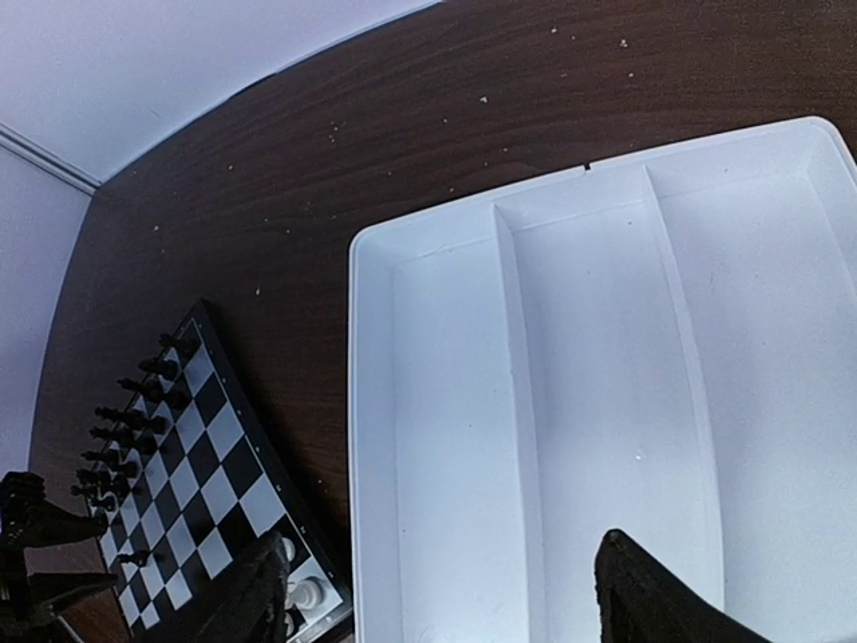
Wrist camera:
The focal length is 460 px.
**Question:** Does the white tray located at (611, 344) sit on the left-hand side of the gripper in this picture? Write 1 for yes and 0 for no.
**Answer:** 0

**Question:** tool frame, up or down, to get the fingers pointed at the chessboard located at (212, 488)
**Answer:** Go down.

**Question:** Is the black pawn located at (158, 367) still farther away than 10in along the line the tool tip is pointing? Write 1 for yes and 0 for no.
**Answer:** 0

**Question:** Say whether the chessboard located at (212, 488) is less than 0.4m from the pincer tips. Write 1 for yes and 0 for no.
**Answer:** 1

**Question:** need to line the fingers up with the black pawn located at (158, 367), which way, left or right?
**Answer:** My answer: left.

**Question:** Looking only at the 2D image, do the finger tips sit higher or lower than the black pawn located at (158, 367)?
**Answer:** In the 2D image, the finger tips appear lower than the black pawn located at (158, 367).

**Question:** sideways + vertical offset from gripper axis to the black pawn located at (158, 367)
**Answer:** Go 23.0cm left and 8.1cm down.

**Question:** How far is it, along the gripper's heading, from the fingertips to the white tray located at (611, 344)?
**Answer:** 12.5cm.

